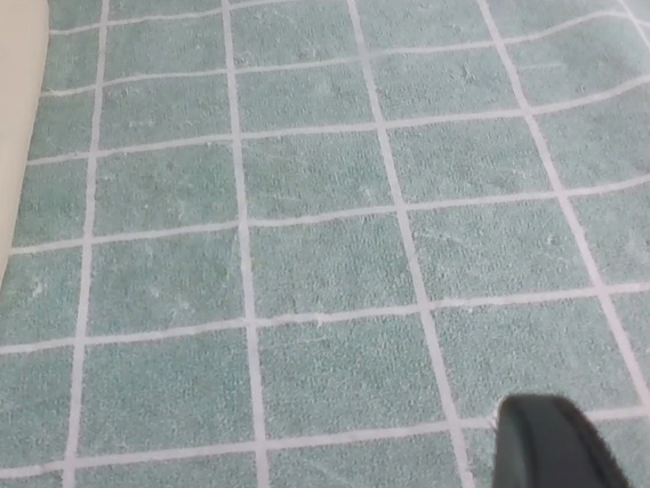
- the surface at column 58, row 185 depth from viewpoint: 34 cm
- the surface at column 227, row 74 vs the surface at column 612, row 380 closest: the surface at column 612, row 380
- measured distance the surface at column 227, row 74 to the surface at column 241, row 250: 9 cm
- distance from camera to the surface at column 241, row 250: 31 cm
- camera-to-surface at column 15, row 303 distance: 30 cm
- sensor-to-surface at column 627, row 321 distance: 28 cm
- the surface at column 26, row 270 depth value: 31 cm
